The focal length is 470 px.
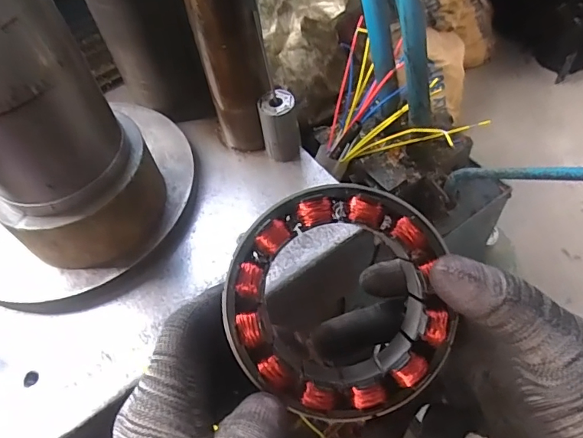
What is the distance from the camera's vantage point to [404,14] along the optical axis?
476 millimetres

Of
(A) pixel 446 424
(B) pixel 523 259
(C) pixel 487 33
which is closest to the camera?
(A) pixel 446 424

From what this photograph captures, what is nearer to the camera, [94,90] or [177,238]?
[94,90]

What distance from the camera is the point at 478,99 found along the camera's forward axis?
1163 mm

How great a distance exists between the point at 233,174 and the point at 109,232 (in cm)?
15.7

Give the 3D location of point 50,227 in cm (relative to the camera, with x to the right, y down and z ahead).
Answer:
(-20.1, 0.7, 38.8)

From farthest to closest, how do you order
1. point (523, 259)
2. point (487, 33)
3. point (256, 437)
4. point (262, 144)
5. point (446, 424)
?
point (487, 33) → point (523, 259) → point (262, 144) → point (446, 424) → point (256, 437)

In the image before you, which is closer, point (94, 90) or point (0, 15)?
point (0, 15)

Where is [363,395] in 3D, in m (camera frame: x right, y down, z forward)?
(0.036, 0.088, 0.233)

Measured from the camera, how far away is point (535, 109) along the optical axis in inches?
44.21

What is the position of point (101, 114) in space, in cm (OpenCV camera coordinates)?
(-16.1, -8.8, 39.3)

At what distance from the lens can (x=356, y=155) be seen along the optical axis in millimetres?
620

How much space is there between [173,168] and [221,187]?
5.6 centimetres

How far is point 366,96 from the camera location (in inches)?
23.55

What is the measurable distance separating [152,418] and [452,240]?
59.2cm

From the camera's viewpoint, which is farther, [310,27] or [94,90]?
[310,27]

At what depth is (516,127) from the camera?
107.6 centimetres

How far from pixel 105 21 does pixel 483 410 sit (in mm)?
483

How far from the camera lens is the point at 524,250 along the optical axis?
3.057 feet

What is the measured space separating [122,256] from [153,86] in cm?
21.1

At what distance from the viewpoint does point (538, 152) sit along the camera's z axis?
1.069 m

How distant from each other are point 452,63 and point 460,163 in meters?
0.441

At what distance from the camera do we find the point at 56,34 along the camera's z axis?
1.088 ft
